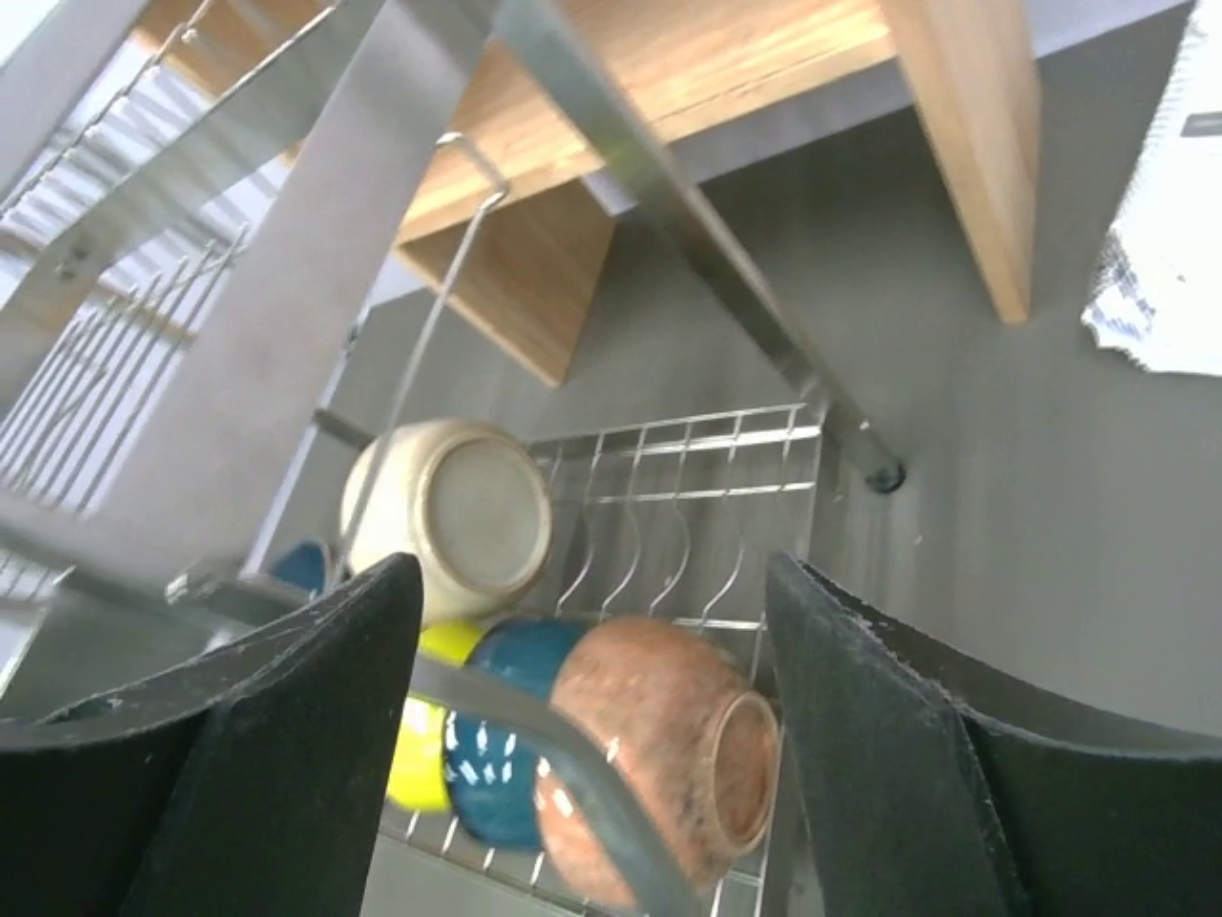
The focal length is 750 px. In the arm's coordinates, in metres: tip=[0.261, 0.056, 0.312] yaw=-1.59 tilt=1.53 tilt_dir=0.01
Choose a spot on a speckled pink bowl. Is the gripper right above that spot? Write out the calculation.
Speckled pink bowl: pixel (652, 688)
Where the gripper would land: (968, 827)
Error right in the picture ≈ -0.079 m
Error up in the picture ≈ 0.037 m
Picture right, in the arm's axes = (cos(yaw), sin(yaw)) = (cos(-1.59), sin(-1.59)) = (-0.019, -1.000)
Picture up, in the arm's axes = (-sin(yaw), cos(yaw)) = (1.000, -0.019)
Move = error right × picture right + error up × picture up = -0.079 × (-0.019, -1.000) + 0.037 × (1.000, -0.019) = (0.039, 0.078) m
New position = tip + move = (0.261, 0.056) + (0.039, 0.078) = (0.300, 0.134) m
Length of the move = √(0.039² + 0.078²) = 0.087 m
Lined up (within 0.02 m)? 0.087 ≥ 0.02, so no
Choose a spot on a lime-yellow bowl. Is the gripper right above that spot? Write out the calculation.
Lime-yellow bowl: pixel (417, 784)
Where the gripper would land: (968, 827)
Error right in the picture ≈ -0.253 m
Error up in the picture ≈ 0.032 m
Picture right, in the arm's axes = (cos(yaw), sin(yaw)) = (cos(-1.59), sin(-1.59)) = (-0.019, -1.000)
Picture up, in the arm's axes = (-sin(yaw), cos(yaw)) = (1.000, -0.019)
Move = error right × picture right + error up × picture up = -0.253 × (-0.019, -1.000) + 0.032 × (1.000, -0.019) = (0.037, 0.252) m
New position = tip + move = (0.261, 0.056) + (0.037, 0.252) = (0.298, 0.308) m
Length of the move = √(0.037² + 0.252²) = 0.255 m
Lined up (within 0.02 m)? 0.255 ≥ 0.02, so no
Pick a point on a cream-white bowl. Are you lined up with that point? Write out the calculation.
Cream-white bowl: pixel (461, 491)
Where the gripper would land: (968, 827)
Error right in the picture ≈ -0.219 m
Error up in the picture ≈ 0.197 m
Picture right, in the arm's axes = (cos(yaw), sin(yaw)) = (cos(-1.59), sin(-1.59)) = (-0.019, -1.000)
Picture up, in the arm's axes = (-sin(yaw), cos(yaw)) = (1.000, -0.019)
Move = error right × picture right + error up × picture up = -0.219 × (-0.019, -1.000) + 0.197 × (1.000, -0.019) = (0.201, 0.215) m
New position = tip + move = (0.261, 0.056) + (0.201, 0.215) = (0.462, 0.271) m
Length of the move = √(0.201² + 0.215²) = 0.294 m
Lined up (within 0.02 m)? 0.294 ≥ 0.02, so no
